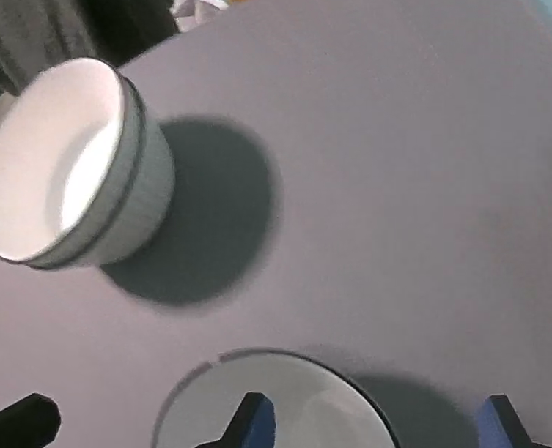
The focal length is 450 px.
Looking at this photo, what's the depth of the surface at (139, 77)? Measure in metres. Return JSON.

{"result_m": 0.293}

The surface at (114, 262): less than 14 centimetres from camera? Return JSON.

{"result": false}

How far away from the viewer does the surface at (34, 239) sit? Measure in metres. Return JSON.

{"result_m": 0.234}

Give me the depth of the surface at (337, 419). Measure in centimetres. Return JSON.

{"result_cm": 15.1}

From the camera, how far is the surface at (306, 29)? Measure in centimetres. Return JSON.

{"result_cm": 26.4}

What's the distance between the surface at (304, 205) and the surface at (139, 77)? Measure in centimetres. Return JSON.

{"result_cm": 15.6}

